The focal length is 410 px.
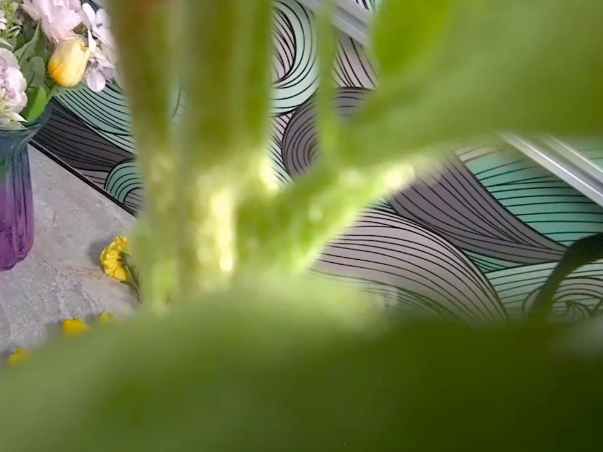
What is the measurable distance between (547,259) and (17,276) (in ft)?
2.381

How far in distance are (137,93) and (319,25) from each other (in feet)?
1.588

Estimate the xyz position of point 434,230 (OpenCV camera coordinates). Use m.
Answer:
(0.186, 0.007, 0.668)

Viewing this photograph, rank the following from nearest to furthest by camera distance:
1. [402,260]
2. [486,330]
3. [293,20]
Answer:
[486,330]
[293,20]
[402,260]

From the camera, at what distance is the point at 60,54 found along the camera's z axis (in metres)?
0.357

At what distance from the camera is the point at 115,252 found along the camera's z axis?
1.851ft

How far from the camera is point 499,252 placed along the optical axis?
668mm

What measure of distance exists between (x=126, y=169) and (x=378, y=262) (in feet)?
1.518

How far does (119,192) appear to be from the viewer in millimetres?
733

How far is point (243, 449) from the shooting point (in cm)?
7.2

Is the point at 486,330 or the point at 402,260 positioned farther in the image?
the point at 402,260

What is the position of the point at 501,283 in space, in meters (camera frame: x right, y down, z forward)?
(0.283, 0.081, 0.692)

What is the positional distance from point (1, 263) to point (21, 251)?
0.027m

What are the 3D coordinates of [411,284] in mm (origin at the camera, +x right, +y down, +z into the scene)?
(165, 89, 717)

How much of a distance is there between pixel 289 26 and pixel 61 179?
428mm

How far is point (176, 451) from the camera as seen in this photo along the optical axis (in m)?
0.071

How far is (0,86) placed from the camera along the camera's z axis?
0.270m

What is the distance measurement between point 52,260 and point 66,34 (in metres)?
0.298

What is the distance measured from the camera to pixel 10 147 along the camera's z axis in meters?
0.384

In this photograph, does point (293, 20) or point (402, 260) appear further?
point (402, 260)

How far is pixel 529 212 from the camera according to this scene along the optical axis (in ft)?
2.086

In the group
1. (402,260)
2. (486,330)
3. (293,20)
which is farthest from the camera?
(402,260)
